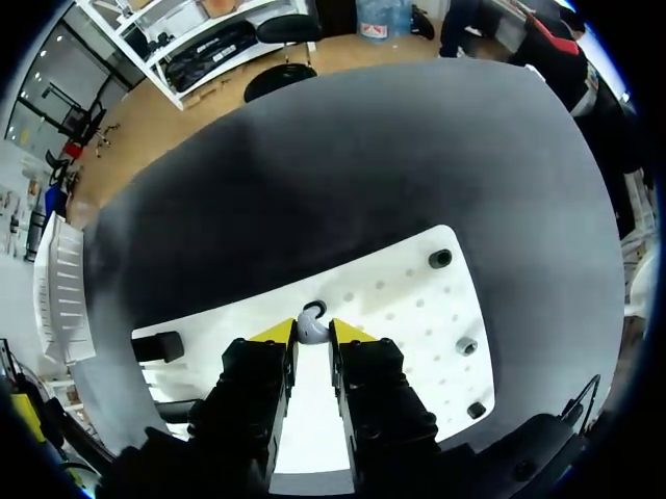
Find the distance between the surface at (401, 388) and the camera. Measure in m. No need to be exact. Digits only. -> 0.06
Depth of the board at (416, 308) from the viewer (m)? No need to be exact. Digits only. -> 0.12
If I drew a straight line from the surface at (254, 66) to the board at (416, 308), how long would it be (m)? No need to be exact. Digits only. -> 1.93
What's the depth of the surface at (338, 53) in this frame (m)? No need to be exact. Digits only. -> 1.17
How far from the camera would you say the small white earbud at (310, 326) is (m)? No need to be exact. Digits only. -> 0.09
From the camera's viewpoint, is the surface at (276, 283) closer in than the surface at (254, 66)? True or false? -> True
